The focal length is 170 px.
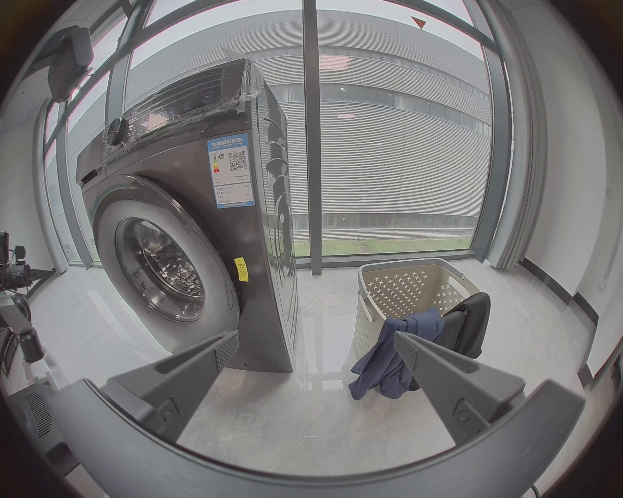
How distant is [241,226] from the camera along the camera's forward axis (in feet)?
0.87

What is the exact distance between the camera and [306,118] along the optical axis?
685mm

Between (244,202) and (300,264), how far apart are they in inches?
35.42

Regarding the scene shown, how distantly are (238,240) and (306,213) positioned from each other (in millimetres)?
759

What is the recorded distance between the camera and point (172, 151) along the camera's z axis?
0.20 metres

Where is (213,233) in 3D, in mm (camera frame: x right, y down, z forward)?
(-167, -26, 263)

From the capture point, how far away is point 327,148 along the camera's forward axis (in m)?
0.89

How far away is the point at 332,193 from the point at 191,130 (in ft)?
2.93

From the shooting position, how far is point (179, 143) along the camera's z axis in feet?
0.64

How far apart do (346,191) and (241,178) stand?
2.859 ft

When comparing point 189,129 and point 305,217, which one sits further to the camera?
point 305,217

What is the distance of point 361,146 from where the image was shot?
0.88 meters

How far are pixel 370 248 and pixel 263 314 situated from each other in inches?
39.26

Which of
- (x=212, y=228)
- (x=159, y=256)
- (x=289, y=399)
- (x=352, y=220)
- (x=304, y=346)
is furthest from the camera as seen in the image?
(x=352, y=220)

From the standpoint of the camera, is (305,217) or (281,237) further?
(305,217)

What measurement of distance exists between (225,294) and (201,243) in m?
0.11

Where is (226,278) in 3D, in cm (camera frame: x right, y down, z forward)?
(-14.6, 5.2, 27.0)

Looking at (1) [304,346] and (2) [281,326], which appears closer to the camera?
(2) [281,326]

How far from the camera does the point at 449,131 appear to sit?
798 mm

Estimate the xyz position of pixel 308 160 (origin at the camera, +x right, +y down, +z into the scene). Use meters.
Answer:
(-0.015, -0.437, 0.774)

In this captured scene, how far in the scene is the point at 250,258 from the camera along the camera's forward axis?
0.30 metres

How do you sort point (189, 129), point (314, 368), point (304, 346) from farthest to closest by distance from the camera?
1. point (304, 346)
2. point (314, 368)
3. point (189, 129)

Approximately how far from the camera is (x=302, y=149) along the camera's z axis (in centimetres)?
83.9
